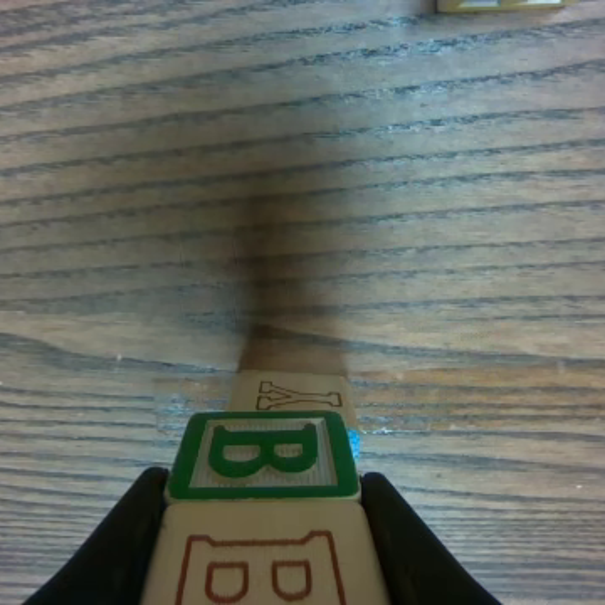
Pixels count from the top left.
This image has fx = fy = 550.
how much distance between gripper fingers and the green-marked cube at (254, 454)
11 millimetres
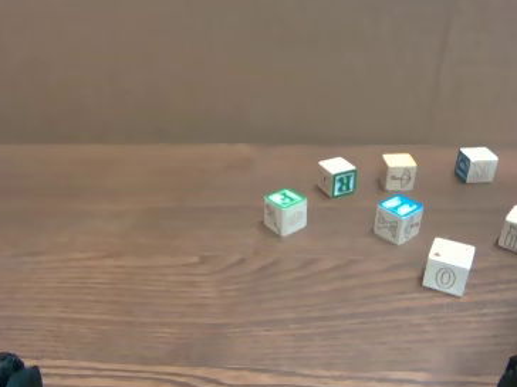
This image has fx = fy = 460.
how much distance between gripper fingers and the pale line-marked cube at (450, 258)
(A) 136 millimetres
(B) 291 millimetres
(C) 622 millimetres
(B) 291 millimetres
